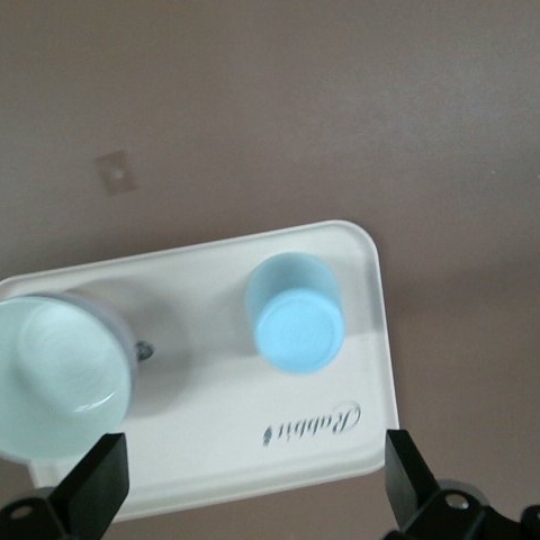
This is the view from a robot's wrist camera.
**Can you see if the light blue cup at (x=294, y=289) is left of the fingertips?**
No

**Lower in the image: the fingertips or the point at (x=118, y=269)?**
The fingertips

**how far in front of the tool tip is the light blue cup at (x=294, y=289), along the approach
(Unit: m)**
About 0.108 metres

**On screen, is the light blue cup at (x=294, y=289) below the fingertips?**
No

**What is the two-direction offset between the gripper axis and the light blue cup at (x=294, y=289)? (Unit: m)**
Right: 0.015 metres, up: 0.044 metres

